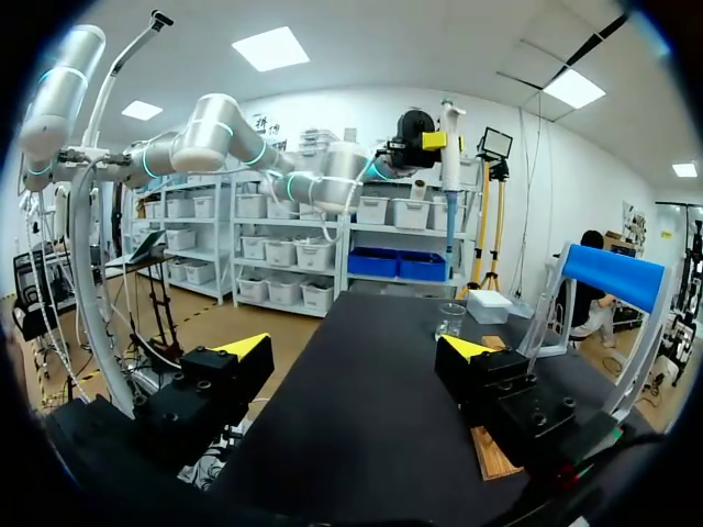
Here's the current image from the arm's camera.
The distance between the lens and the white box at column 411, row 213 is 1.79 meters.
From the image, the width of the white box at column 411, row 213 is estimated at 0.28 meters.
